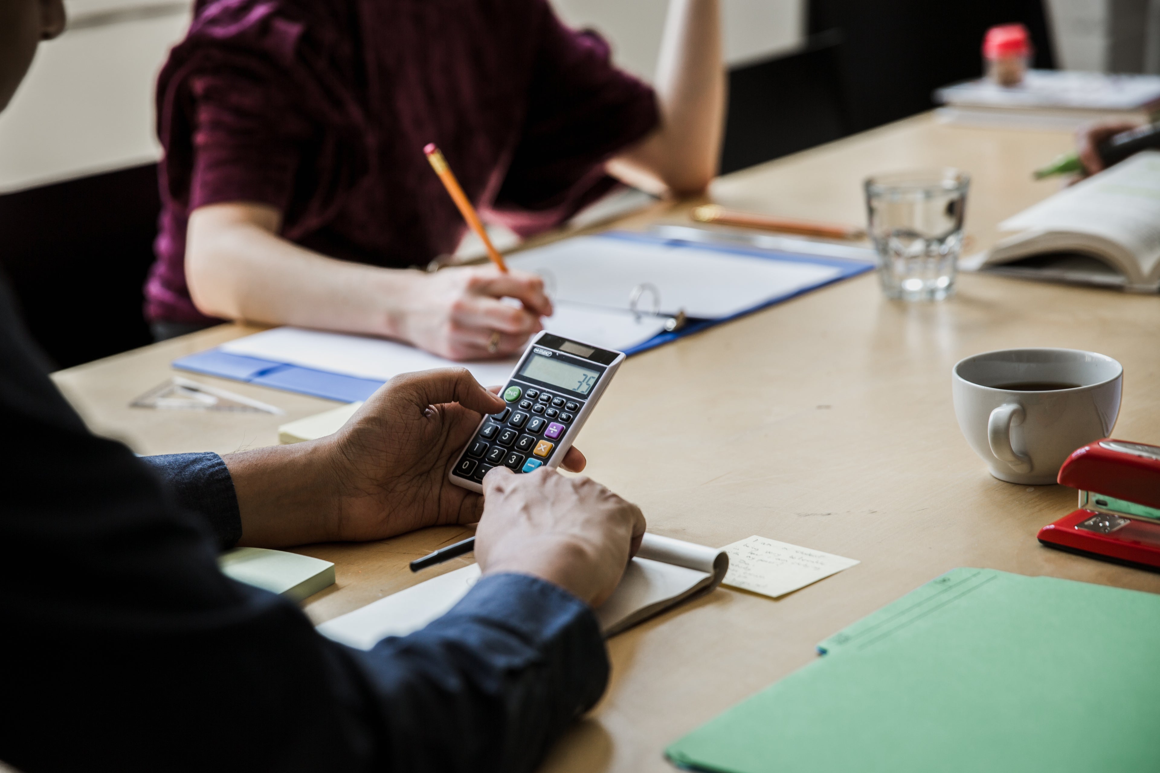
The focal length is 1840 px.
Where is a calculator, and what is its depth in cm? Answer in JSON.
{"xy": [539, 410], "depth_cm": 113.9}
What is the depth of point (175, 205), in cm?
166.7
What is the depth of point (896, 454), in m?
1.166
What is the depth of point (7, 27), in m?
0.918
